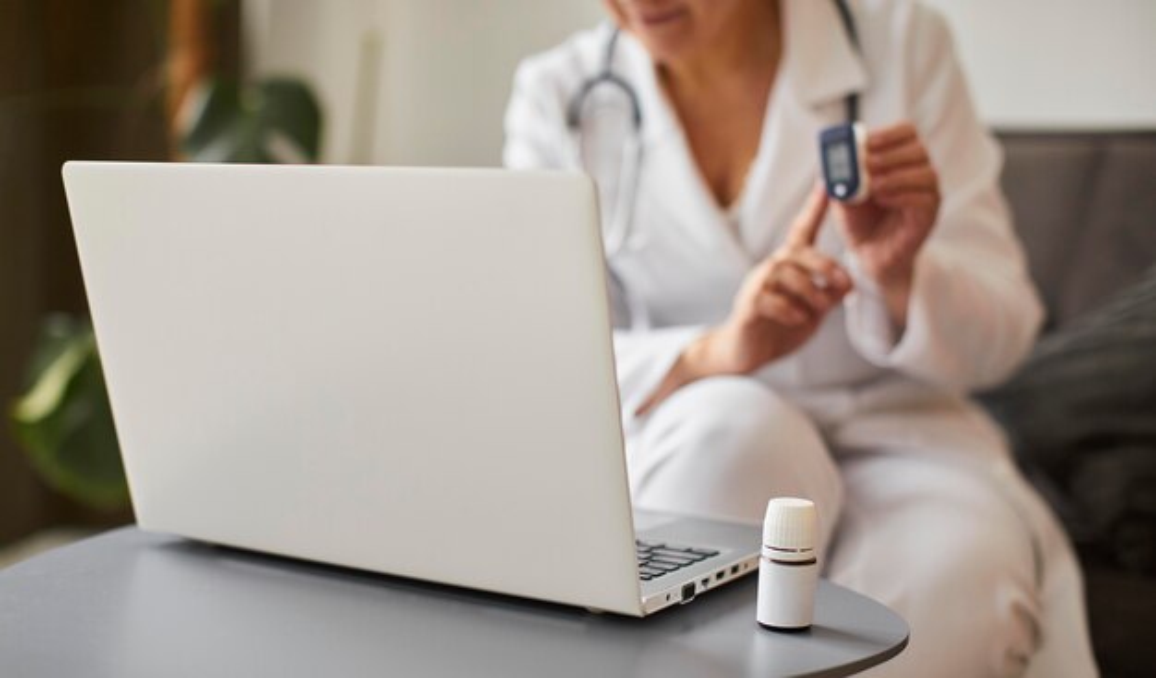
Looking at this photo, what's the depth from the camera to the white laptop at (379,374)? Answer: 1.52 m
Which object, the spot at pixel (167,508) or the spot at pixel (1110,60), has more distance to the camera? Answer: The spot at pixel (1110,60)
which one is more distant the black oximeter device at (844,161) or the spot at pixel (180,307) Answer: The black oximeter device at (844,161)
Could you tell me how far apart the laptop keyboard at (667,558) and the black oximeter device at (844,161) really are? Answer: 0.40 m
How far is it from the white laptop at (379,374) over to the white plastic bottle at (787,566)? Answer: 0.28 m
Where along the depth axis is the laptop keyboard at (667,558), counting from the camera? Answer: 1.62 m
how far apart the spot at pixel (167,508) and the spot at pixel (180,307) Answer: 0.16 m
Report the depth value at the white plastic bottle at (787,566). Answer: 1.48 m
